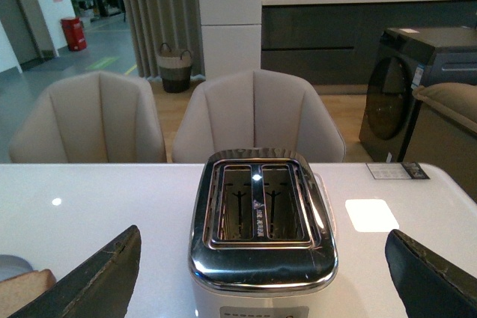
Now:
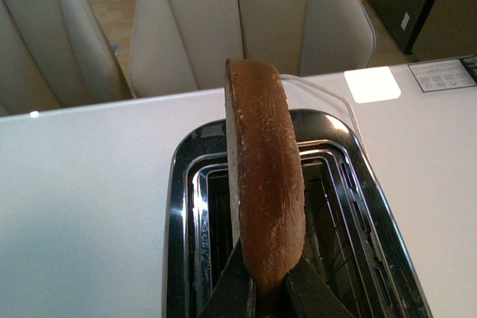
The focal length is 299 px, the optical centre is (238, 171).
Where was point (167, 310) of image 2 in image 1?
[198, 210]
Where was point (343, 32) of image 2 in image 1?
[323, 140]
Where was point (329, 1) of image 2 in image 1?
[314, 121]
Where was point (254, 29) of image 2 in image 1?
[262, 134]
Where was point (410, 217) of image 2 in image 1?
[359, 249]
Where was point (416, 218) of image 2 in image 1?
[363, 250]
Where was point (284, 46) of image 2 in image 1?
[283, 148]
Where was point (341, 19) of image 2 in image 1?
[321, 132]
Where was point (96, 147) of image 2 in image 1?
[141, 188]
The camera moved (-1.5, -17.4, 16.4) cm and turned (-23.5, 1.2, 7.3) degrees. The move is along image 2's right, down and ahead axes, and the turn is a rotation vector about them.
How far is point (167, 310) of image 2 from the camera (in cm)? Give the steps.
Match in image 1: (198, 210)
Lens distortion: small
With the camera's turn undone = (198, 210) rotated by (23.5, -1.2, -7.3) degrees = (188, 91)
Shift in y = 91 - 310 = -219 px
Pixels from centre = 91 - 171 = -80 px
Depth = (focal length · move down - pixels from centre · move ahead) / shift = (299 · (-17.4) - (-80) · 16.4) / (-219) = (-5202.6 - (-1312)) / (-219) = -3890.6 / (-219) = 17.8 cm
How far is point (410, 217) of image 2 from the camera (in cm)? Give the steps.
Match in image 1: (359, 249)
Lens distortion: small
With the camera's turn undone = (359, 249) rotated by (23.5, -1.2, -7.3) degrees = (351, 109)
Shift in y = 109 - 217 = -108 px
Pixels from centre = 109 - 171 = -62 px
Depth = (focal length · move down - pixels from centre · move ahead) / shift = (299 · (-17.4) - (-62) · 16.4) / (-108) = (-5202.6 - (-1016.8)) / (-108) = -4185.8 / (-108) = 38.8 cm
